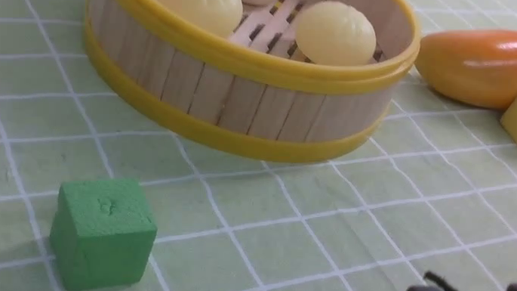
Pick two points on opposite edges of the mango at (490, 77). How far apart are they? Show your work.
Physical span: about 5.8 cm
Edge pixels: (490, 29), (490, 108)
Apparent span = 108 - 29 = 79 px
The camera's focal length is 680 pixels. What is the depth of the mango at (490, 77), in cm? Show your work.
Distance from the camera = focal length * physical span / apparent span = 680 * 5.8 / 79 = 49.9 cm
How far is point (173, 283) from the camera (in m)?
0.308
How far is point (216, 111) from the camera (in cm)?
38.0
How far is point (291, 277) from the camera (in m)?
0.332
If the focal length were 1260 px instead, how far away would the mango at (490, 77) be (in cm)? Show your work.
Distance from the camera = focal length * physical span / apparent span = 1260 * 5.8 / 79 = 92.5 cm
